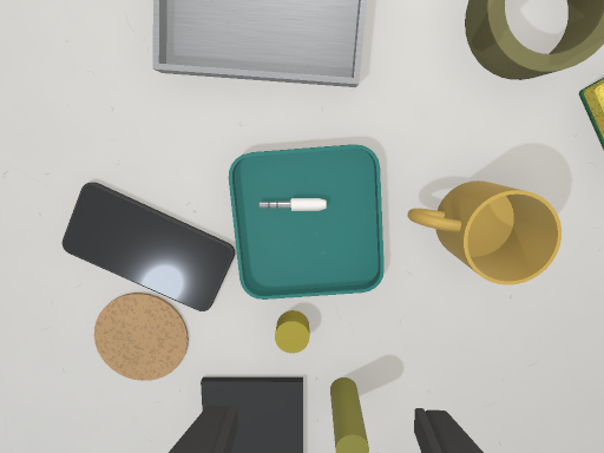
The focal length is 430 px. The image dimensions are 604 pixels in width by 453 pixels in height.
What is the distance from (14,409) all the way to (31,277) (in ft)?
0.497

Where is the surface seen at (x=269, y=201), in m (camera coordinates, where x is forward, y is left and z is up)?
(0.401, 0.031, 0.024)

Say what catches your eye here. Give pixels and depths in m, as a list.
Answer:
- tile (261,411): 0.438 m
- cylinder (291,332): 0.403 m
- phone (148,247): 0.406 m
- tray (308,238): 0.408 m
- mug (498,230): 0.403 m
- plug (296,204): 0.389 m

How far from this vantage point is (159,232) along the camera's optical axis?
403mm

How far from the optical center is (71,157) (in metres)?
0.398

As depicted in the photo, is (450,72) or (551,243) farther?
(450,72)

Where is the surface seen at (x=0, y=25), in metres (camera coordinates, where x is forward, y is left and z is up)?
(0.376, 0.266, 0.177)

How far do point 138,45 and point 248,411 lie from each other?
367 millimetres

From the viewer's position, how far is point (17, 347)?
0.438 metres

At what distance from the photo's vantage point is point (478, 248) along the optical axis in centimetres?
40.7

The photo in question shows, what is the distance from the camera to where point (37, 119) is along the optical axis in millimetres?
391

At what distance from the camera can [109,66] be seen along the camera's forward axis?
38.1cm

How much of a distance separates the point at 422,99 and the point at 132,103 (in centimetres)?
26.3

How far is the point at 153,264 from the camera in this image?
0.409 metres

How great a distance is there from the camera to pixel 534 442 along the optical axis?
1.485ft

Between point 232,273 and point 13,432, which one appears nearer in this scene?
point 232,273

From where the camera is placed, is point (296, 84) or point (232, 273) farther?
point (232, 273)

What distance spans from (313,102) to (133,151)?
172 mm
